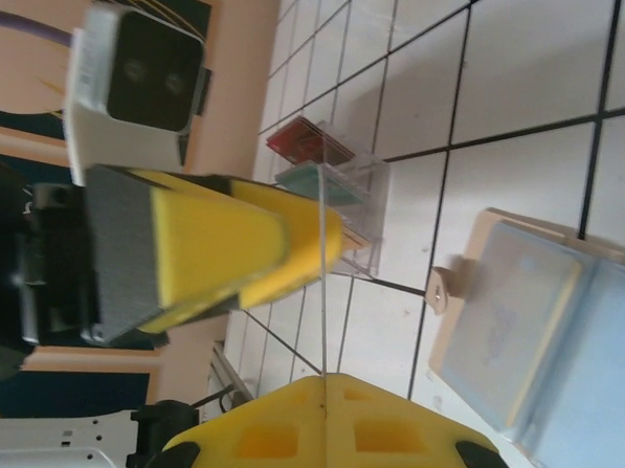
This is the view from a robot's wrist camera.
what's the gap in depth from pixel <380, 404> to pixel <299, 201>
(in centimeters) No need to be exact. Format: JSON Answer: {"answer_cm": 9}
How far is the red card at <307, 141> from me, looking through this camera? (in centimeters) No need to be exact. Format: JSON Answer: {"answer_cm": 34}
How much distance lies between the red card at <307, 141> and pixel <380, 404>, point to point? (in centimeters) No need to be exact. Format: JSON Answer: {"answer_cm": 29}
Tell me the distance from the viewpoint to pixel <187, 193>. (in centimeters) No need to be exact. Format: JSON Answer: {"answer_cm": 12}
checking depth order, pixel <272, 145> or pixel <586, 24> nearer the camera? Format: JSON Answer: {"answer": "pixel <586, 24>"}
